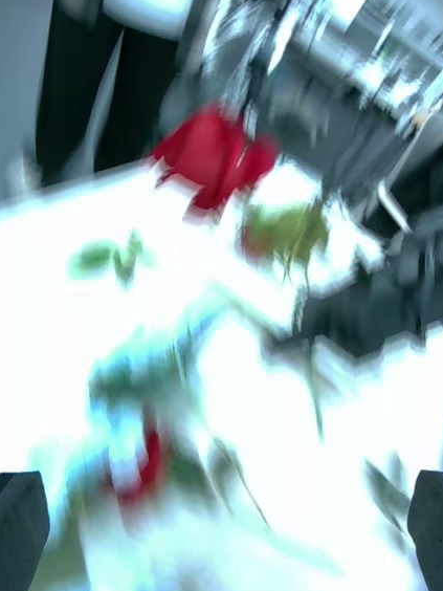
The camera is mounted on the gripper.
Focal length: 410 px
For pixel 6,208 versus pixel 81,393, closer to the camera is pixel 81,393.
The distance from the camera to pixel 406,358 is 0.817 m.
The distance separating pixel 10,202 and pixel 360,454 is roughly 1.520 m.
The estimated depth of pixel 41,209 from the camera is 0.611 m.
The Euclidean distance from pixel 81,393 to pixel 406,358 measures 0.631 m.
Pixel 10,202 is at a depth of 1.575 m.
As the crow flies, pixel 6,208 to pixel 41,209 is 1.102 m.
